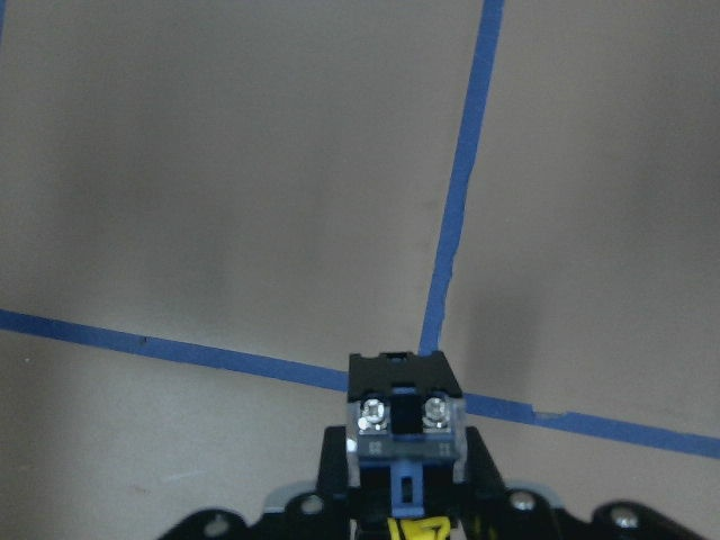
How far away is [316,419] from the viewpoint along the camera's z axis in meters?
0.25

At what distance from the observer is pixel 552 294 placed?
24.5 cm

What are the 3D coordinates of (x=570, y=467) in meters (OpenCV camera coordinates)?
(0.100, 0.093, 0.249)

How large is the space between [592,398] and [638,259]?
0.07m

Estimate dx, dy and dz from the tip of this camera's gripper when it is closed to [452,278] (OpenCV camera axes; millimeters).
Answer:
(31, -55, 87)

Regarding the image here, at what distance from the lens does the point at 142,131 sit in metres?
0.25

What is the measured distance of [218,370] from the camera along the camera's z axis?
25.5 cm

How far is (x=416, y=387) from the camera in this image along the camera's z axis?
142 millimetres

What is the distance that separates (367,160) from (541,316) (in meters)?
0.11

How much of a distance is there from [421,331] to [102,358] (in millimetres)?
157

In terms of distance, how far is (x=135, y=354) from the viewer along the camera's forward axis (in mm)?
256

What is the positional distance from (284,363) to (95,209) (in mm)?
119

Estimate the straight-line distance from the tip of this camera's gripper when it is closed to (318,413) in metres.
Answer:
0.10

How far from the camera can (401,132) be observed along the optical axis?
24.5 centimetres

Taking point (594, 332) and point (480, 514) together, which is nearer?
point (480, 514)

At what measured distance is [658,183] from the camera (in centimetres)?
24.1

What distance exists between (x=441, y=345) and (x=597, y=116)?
0.13 meters

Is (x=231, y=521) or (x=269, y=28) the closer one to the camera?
(x=231, y=521)

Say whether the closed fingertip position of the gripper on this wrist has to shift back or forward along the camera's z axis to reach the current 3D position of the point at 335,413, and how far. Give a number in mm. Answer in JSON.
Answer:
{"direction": "forward", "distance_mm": 92}

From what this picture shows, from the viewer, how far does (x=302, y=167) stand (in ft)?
0.81

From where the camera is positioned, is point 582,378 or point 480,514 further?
point 582,378

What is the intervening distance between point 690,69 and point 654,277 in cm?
9.7

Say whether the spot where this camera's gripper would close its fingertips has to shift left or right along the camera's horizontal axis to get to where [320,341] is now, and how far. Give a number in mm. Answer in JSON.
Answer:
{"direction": "left", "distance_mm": 32}

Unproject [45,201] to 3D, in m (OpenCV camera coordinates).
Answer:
(-0.155, -0.034, 0.255)

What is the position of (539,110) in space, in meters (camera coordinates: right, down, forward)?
(0.082, -0.075, 0.242)
